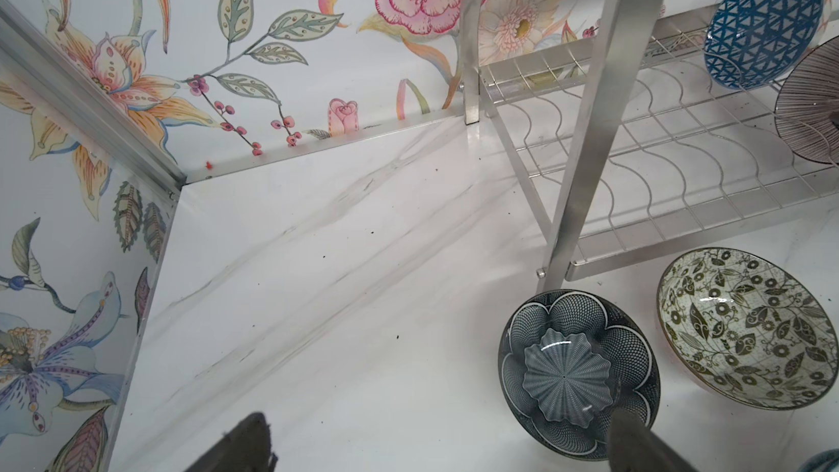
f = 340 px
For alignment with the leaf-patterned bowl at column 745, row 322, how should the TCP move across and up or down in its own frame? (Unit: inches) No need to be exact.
right by 11 and down by 4
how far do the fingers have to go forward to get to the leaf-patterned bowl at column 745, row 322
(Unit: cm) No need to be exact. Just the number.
17
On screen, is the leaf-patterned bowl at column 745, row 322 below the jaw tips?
no
